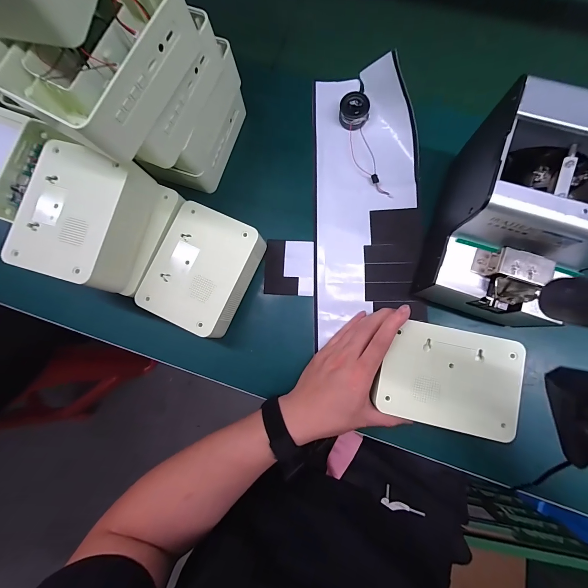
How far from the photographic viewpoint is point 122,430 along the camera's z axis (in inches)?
43.23

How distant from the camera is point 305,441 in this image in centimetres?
30.1

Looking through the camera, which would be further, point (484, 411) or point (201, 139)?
point (201, 139)

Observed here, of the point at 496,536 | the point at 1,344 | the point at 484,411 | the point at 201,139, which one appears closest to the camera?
the point at 484,411

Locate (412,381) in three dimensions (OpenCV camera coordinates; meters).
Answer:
(0.125, 0.092, 0.306)

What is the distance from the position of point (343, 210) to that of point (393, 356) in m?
0.20

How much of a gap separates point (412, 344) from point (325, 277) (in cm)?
13.2

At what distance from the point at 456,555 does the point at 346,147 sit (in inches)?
22.80

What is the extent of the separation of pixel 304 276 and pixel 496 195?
21.7cm

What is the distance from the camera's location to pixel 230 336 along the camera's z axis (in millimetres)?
380

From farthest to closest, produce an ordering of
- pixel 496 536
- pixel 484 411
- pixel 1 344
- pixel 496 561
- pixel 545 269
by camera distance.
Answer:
pixel 496 561
pixel 496 536
pixel 1 344
pixel 484 411
pixel 545 269

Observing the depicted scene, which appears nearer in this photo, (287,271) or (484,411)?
(484,411)

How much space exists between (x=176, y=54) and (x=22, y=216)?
0.734ft

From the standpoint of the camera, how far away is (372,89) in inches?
15.23

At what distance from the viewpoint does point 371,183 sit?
1.263 ft

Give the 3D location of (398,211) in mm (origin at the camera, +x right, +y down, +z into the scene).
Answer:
(138, -108, 382)

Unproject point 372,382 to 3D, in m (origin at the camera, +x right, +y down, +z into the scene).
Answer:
(0.083, 0.094, 0.309)

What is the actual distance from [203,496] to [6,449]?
3.009 feet

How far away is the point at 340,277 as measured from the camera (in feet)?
1.23

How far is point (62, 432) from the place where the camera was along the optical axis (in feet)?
3.08

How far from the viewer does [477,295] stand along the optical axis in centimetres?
28.8

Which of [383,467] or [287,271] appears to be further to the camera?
[383,467]

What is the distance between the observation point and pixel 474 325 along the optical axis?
14.14 inches
